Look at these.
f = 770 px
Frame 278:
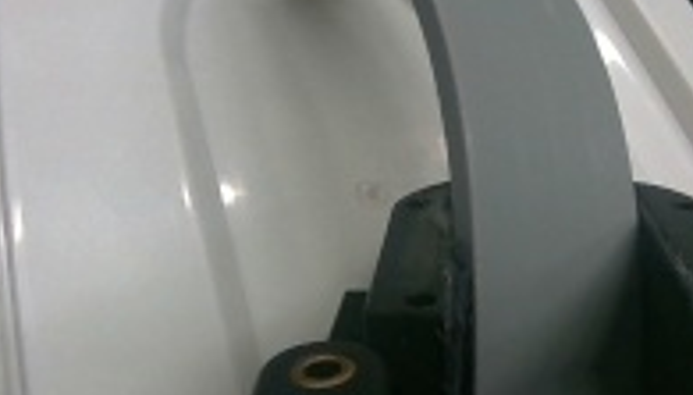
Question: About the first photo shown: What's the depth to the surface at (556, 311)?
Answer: ~8.5 cm

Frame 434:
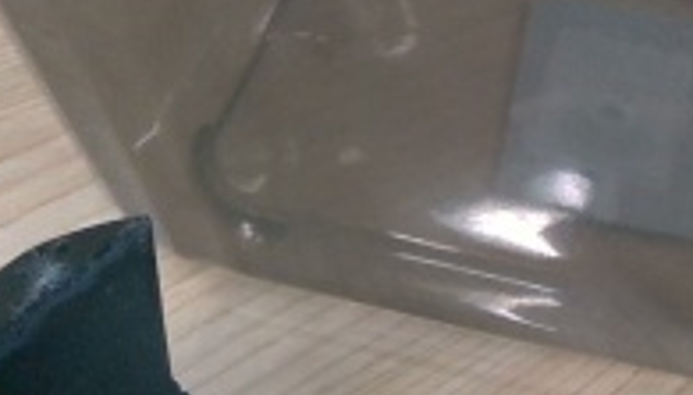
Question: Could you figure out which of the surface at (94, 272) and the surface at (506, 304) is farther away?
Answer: the surface at (506, 304)

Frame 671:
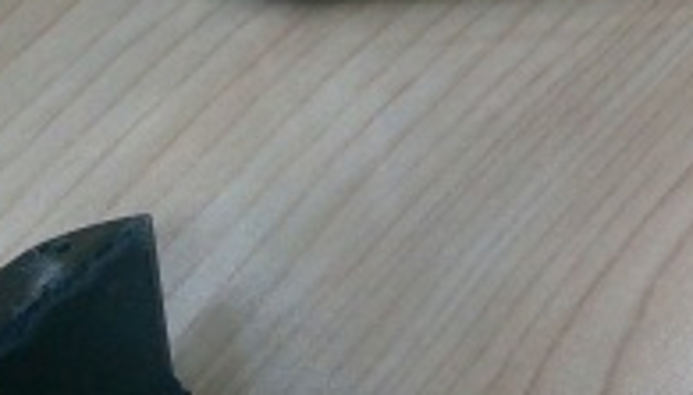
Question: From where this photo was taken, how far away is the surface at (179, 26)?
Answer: ~12.8 cm

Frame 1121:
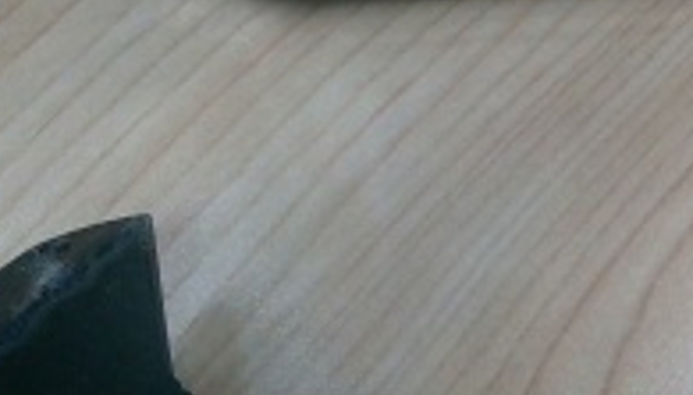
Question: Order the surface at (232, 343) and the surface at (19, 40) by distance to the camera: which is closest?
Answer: the surface at (232, 343)

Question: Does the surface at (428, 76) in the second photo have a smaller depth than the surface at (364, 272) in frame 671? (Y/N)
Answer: N

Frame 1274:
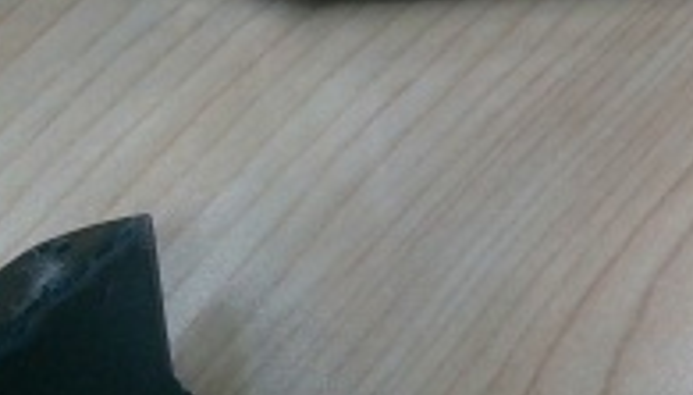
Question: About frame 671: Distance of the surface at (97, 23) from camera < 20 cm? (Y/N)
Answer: Y

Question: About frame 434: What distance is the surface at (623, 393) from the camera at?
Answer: ~14.2 cm

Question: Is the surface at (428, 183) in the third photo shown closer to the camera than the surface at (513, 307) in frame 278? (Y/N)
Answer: N

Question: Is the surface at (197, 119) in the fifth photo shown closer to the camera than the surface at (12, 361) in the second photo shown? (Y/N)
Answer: N

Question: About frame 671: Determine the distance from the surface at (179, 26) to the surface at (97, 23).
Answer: ~1.3 cm

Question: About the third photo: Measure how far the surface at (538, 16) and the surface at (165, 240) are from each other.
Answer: ~6.6 cm

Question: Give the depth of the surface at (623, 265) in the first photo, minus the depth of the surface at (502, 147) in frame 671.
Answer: -2.4 cm

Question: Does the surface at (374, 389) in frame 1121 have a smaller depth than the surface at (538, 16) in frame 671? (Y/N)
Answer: Y

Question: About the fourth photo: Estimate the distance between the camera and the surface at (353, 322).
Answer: ~10.3 cm

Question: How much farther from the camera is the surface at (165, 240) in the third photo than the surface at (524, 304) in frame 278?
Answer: 2.8 cm

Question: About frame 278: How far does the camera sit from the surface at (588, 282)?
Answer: ~8.6 cm

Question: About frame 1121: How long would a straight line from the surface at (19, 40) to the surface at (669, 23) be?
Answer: ~10.2 cm

